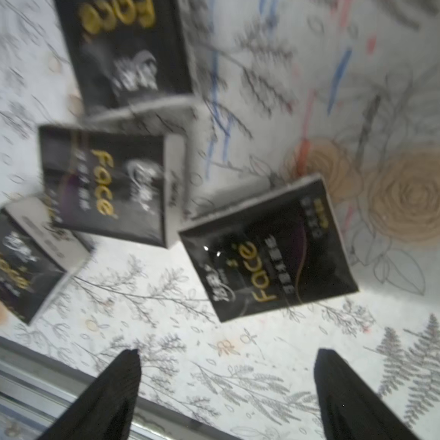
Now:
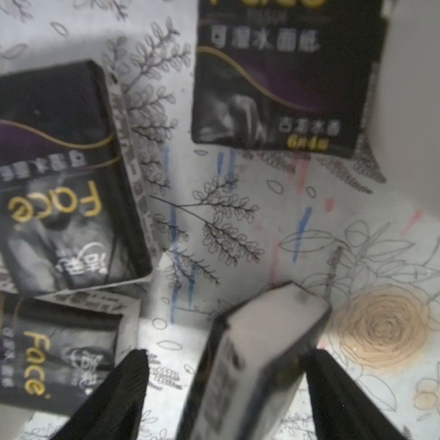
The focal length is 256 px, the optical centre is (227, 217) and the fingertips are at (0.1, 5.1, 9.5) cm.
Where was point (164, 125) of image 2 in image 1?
out of view
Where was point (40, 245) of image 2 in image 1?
[104, 60]
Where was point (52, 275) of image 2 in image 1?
[113, 93]
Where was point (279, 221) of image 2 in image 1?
[316, 66]
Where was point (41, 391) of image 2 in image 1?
[110, 211]
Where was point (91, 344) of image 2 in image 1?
[144, 162]
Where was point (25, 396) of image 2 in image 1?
[99, 216]
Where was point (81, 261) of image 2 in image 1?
[137, 76]
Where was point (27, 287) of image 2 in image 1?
[94, 108]
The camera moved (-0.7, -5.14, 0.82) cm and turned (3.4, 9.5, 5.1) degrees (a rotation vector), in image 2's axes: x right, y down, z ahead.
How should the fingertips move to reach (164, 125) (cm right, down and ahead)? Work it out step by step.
Same point in image 1: out of view, so can't triangulate
Estimated depth: about 9.0 cm
Right of the camera: about -2.2 cm
Down from the camera: about -3.0 cm
From the fingertips = (right, down, depth) - fingertips = (-2.2, -3.0, 9.0) - (0.1, 5.1, 9.5) = (-2.3, -8.1, -0.5) cm
Between the fingers? no
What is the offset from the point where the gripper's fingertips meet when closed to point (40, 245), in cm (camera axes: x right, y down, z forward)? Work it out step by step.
Same point in image 1: (104, 60)
Lens distortion: small
With the camera's turn undone = (104, 60) rotated by (-3.4, -9.5, -5.1) degrees = (38, 79)
Disparity in y = 79 - 245 = -166 px
Pixels from centre = 79 - 217 = -138 px
Depth = (focal length * move down - pixels from centre * move ahead) / disparity = (256 * (-5.14) - (-138) * 0.82) / (-166) = (-1315.84 - (-113.16)) / (-166) = -1202.68 / (-166) = 7.2 cm
Right of the camera = (x - centre x) * depth / focal length = (40 - 227) * 7.2 / 256 = -5.3 cm
Down from the camera = (y - centre y) * depth / focal length = (245 - 217) * 7.2 / 256 = 0.8 cm
From the fingertips = (right, down, depth) - fingertips = (-5.3, 0.8, 7.2) - (0.1, 5.1, 9.5) = (-5.4, -4.3, -2.3) cm
Between the fingers? no
